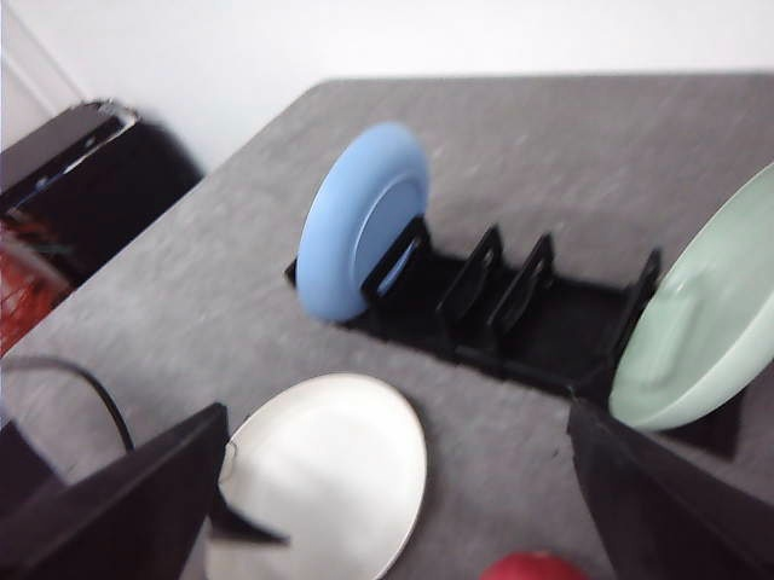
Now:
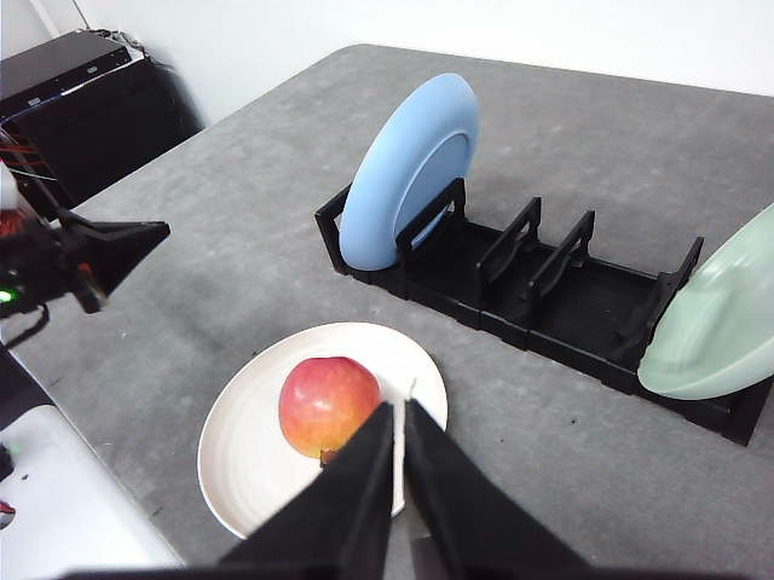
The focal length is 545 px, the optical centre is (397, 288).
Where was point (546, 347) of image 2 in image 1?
[523, 376]
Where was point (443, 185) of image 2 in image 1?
[401, 228]
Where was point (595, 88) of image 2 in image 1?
[558, 91]
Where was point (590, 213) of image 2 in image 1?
[544, 236]
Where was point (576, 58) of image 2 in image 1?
[536, 62]
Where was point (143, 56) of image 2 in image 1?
[134, 121]
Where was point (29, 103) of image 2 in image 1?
[37, 185]
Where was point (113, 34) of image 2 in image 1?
[105, 104]
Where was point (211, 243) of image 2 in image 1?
[201, 308]
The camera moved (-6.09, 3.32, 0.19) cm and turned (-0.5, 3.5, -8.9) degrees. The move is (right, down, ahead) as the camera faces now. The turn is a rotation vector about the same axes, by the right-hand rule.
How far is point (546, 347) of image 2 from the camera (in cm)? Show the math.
Match in image 1: (523, 376)
Lens distortion: small
With the camera's turn undone = (523, 376) rotated by (0.5, -3.5, 8.9) degrees = (474, 386)
Shift in x = 474 - 546 = -72 px
Pixels from centre = 474 - 397 = 77 px
Depth = (focal length · move right - pixels from centre · move ahead) / shift = (545 · (-6.09) - 77 · 0.19) / (-72) = (-3319.05 - 14.63) / (-72) = -3333.68 / (-72) = 46.3 cm
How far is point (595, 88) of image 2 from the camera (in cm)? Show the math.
Match in image 1: (558, 91)
Lens distortion: small
With the camera's turn undone = (558, 91) rotated by (0.5, -3.5, 8.9) degrees = (551, 114)
Shift in x = 551 - 595 = -44 px
Pixels from centre = 551 - 397 = 154 px
Depth = (focal length · move right - pixels from centre · move ahead) / shift = (545 · (-6.09) - 154 · 0.19) / (-44) = (-3319.05 - 29.26) / (-44) = -3348.31 / (-44) = 76.1 cm
